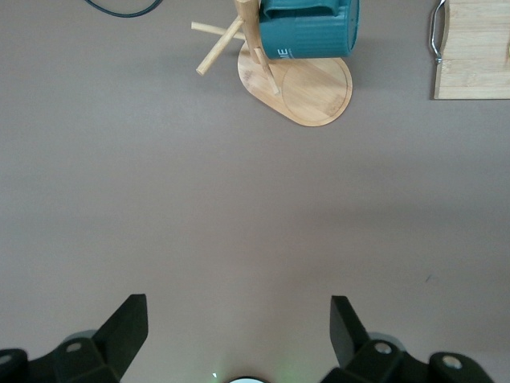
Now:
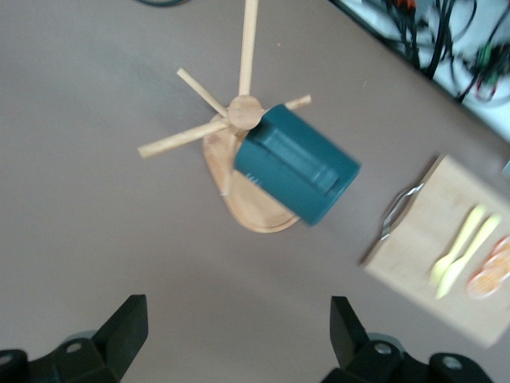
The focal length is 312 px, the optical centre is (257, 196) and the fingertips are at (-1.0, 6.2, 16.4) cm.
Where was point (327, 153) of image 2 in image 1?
out of view
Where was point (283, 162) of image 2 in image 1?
[293, 16]
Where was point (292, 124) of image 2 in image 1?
out of view
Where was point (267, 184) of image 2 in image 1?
[296, 48]
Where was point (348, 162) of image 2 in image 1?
out of view
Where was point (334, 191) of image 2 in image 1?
[344, 5]
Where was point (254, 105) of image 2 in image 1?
out of view
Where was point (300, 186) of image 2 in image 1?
[316, 23]
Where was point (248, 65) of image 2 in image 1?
out of view
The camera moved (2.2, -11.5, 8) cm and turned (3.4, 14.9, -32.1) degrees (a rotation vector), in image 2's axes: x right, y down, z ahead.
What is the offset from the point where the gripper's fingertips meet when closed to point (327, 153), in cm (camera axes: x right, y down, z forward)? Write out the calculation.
Same point in image 1: out of view, so can't triangulate
Depth ≈ 25.8 cm
Right of the camera = (x - centre x) × depth / focal length = (327 - 257) × 25.8 / 312 = 5.8 cm
Down from the camera = (y - centre y) × depth / focal length = (153 - 196) × 25.8 / 312 = -3.6 cm
From the fingertips = (right, down, depth) - fingertips = (5.8, -3.6, 25.8) - (-1.0, 6.2, 16.4) = (6.8, -9.8, 9.4) cm
If I closed now, would that point be between the fingertips? no
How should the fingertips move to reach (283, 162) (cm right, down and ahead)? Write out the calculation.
Same point in image 1: (293, 16)
Lens distortion: small
With the camera's turn undone = (293, 16) rotated by (-3.4, -14.9, 32.1) degrees = (296, 67)
Parallax in y = 67 - 162 = -95 px
Pixels from centre = 67 - 196 = -129 px
Depth = (focal length × move down - pixels from centre × move ahead) / parallax = (312 × (-11.5) - (-129) × 8) / (-95) = (-3588 - (-1032)) / (-95) = -2556 / (-95) = 26.9 cm
Right of the camera = (x - centre x) × depth / focal length = (283 - 257) × 26.9 / 312 = 2.2 cm
Down from the camera = (y - centre y) × depth / focal length = (162 - 196) × 26.9 / 312 = -2.9 cm
From the fingertips = (right, down, depth) - fingertips = (2.2, -2.9, 26.9) - (-1.0, 6.2, 16.4) = (3.2, -9.1, 10.5) cm
If I closed now, would that point be between the fingertips? no
